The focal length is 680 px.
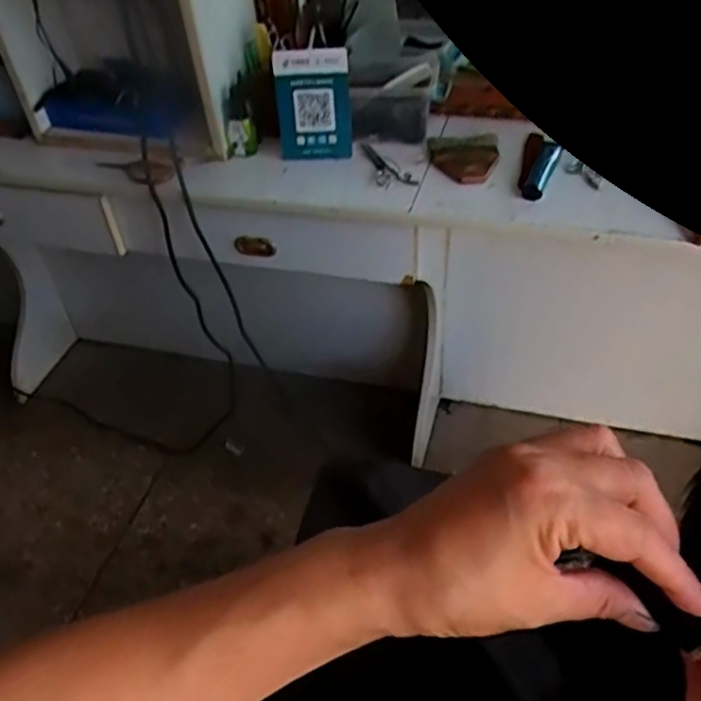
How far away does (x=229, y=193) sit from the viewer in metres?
1.083

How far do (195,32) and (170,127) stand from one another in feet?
0.508

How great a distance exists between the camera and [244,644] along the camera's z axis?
0.848 feet

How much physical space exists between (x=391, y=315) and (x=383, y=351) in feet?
0.382

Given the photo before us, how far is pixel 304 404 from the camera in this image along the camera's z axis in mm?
1675

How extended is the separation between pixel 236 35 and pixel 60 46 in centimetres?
33.3

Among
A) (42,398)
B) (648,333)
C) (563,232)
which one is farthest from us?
(42,398)

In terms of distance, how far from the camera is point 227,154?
1.160m

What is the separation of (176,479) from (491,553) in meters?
1.395

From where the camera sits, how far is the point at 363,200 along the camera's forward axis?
1.027 meters

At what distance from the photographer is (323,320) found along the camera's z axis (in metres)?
1.520

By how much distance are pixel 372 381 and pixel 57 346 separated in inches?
33.78

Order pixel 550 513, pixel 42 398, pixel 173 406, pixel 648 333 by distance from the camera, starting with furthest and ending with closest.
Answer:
pixel 42 398 → pixel 173 406 → pixel 648 333 → pixel 550 513

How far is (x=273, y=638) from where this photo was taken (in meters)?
0.257

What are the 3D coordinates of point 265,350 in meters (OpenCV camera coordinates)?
(-0.188, -0.001, 1.506)

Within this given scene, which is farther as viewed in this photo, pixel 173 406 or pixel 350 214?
pixel 173 406

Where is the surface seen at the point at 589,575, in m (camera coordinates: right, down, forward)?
(0.092, 0.087, 0.260)

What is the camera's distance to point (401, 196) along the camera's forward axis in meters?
1.034

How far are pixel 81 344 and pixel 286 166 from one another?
102.2 cm

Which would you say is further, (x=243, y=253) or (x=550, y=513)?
(x=243, y=253)

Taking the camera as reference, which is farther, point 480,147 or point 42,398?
point 42,398

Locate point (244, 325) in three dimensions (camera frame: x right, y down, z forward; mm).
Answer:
(-222, -52, 1416)

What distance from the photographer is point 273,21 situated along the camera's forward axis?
116.8 centimetres
